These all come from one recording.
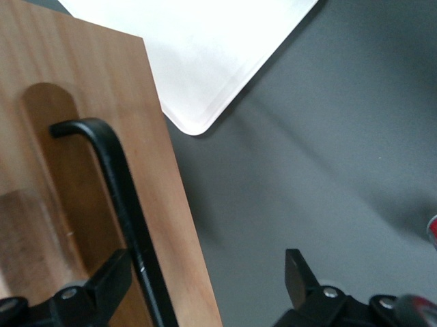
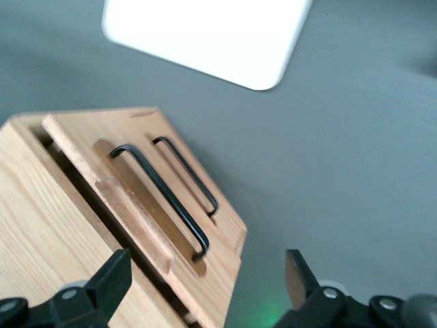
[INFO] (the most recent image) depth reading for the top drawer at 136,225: 27.8 cm
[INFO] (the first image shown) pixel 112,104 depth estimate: 17.2 cm
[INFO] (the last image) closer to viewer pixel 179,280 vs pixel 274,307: Pixel 179,280
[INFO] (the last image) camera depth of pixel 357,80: 49.0 cm
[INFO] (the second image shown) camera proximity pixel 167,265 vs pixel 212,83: Pixel 167,265
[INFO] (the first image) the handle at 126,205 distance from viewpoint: 12.6 cm
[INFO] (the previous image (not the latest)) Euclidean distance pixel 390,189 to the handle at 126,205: 31.8 cm
